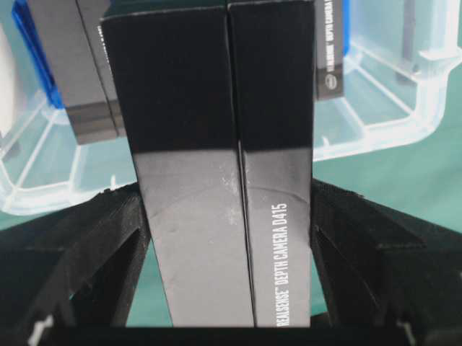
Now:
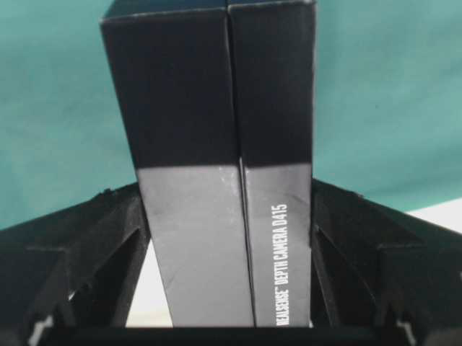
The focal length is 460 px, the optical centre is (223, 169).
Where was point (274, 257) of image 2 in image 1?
moved
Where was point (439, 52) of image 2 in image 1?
hidden
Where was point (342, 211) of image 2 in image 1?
on the gripper
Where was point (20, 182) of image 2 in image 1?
hidden
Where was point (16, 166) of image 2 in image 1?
hidden
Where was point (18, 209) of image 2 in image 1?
hidden
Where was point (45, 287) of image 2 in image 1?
on the gripper
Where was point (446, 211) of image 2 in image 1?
hidden
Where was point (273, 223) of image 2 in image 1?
moved
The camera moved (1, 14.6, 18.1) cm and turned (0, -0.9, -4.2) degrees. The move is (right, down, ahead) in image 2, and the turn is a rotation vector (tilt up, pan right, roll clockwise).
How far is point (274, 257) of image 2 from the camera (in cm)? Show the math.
Same point in image 1: it moved, so can't triangulate
Estimated depth ≈ 15.7 cm
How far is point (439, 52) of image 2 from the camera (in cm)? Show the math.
Same point in image 1: hidden, so can't triangulate
Estimated depth ≈ 36.4 cm
